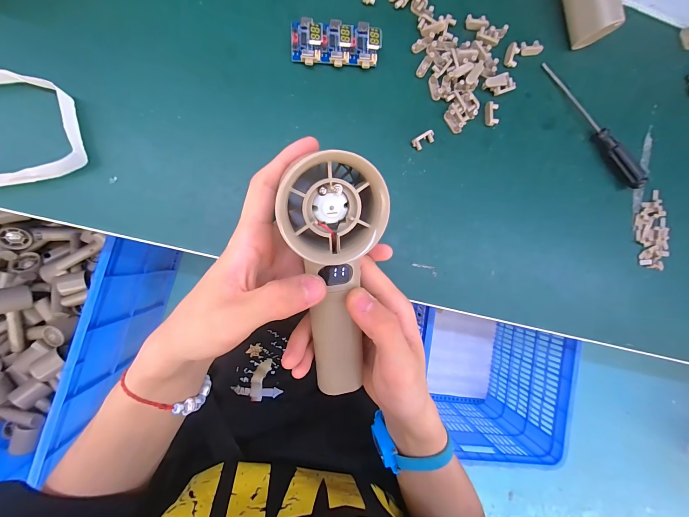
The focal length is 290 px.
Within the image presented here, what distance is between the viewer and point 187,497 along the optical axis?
22.5 cm

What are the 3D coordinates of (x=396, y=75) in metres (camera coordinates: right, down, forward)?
(0.042, -0.146, 0.232)

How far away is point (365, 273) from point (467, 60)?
19.1 cm

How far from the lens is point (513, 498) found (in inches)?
39.18

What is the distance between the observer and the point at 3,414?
63.5cm

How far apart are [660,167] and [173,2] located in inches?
16.82

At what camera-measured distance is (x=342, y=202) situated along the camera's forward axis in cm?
15.9

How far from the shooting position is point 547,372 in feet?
2.568

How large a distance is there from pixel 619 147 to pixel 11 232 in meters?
1.099

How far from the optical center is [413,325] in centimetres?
19.8

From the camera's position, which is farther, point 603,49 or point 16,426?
point 16,426

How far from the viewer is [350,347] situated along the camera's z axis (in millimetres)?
196

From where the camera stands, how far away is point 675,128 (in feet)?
0.868

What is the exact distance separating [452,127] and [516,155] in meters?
0.063

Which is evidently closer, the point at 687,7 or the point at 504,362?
the point at 687,7

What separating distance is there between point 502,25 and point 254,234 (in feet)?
0.863

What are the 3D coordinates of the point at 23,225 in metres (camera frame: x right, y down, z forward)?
(-0.761, -0.078, 0.689)

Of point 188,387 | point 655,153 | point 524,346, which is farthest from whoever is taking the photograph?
point 524,346

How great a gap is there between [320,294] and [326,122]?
142mm

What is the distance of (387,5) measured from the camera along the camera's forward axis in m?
0.230

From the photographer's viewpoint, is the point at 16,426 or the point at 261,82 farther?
the point at 16,426

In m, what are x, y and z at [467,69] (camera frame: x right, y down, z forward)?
(0.098, -0.150, 0.231)

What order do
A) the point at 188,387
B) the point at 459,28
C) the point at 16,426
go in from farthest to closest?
the point at 16,426
the point at 459,28
the point at 188,387
